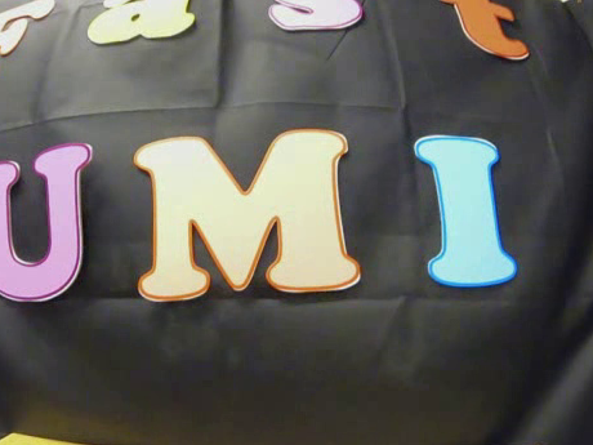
1. What depth would a depth sensor at the camera report for the surface at x=85, y=372? (Unit: millimetres) Answer in JSON.
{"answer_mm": 670}
2. Need depth of the surface at x=117, y=118 from the camera. (Unit: millimetres) Answer in JSON.
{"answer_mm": 759}
3. How far does the camera sit from the surface at x=420, y=54? (Unit: millimetres) Answer in JSON.
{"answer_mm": 785}
4. Judge whether the surface at x=490, y=379 lies more than 500mm away from the camera. Answer in JSON.
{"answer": true}
5. How far away from the viewer does the surface at x=319, y=316 sit? (Unit: millimetres) Answer in JSON.
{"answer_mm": 694}
6. depth of the surface at x=397, y=143
(Unit: millimetres) Answer in JSON.
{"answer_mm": 746}
